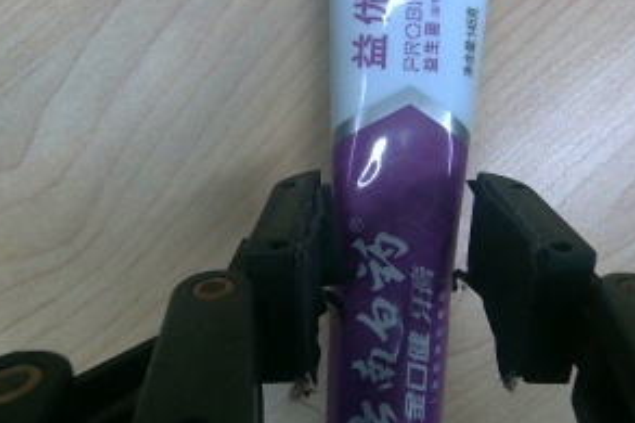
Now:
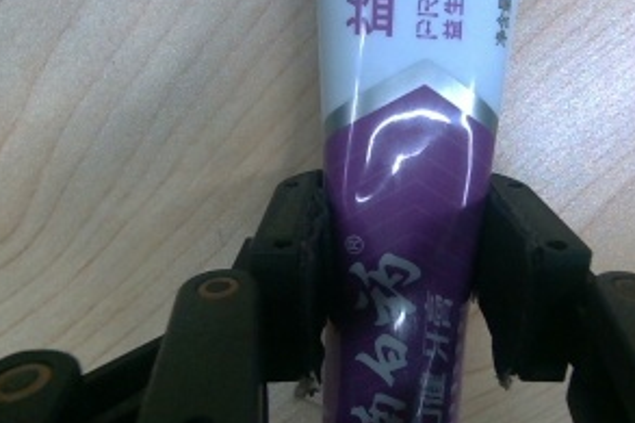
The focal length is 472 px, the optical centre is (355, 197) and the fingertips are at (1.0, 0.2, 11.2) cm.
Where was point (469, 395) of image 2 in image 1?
[457, 375]
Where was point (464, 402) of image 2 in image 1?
[453, 381]
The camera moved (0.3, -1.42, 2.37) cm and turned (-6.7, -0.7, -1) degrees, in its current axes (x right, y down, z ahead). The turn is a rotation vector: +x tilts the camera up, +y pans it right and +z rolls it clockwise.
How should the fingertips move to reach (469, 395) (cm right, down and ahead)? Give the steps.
In image 1: (457, 375)
Lens distortion: small
Without the rotation = (457, 375) rotated by (6.7, 0.7, 1) degrees = (457, 316)
Shift in y = 316 - 395 = -79 px
Pixels from centre = 316 - 197 = 119 px
Depth = (focal length · move down - pixels from centre · move ahead) / shift = (472 · (-1.42) - 119 · 2.37) / (-79) = (-670.24 - 282.03) / (-79) = -952.27 / (-79) = 12.1 cm
Right of the camera = (x - centre x) · depth / focal length = (469 - 355) · 12.1 / 472 = 2.9 cm
Down from the camera = (y - centre y) · depth / focal length = (395 - 197) · 12.1 / 472 = 5.1 cm
From the fingertips = (right, down, depth) - fingertips = (2.9, 5.1, 12.1) - (1.0, 0.2, 11.2) = (1.9, 4.9, 0.9) cm
Between the fingers? no
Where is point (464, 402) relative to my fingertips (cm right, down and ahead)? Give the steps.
In image 1: (453, 381)
Lens distortion: small
Without the rotation = (453, 381) rotated by (6.7, 0.7, 1) degrees = (453, 322)
Shift in y = 322 - 402 = -80 px
Pixels from centre = 322 - 197 = 125 px
Depth = (focal length · move down - pixels from centre · move ahead) / shift = (472 · (-1.42) - 125 · 2.37) / (-80) = (-670.24 - 296.25) / (-80) = -966.49 / (-80) = 12.1 cm
Right of the camera = (x - centre x) · depth / focal length = (464 - 355) · 12.1 / 472 = 2.8 cm
Down from the camera = (y - centre y) · depth / focal length = (402 - 197) · 12.1 / 472 = 5.3 cm
From the fingertips = (right, down, depth) - fingertips = (2.8, 5.3, 12.1) - (1.0, 0.2, 11.2) = (1.8, 5.1, 0.9) cm
Between the fingers? no
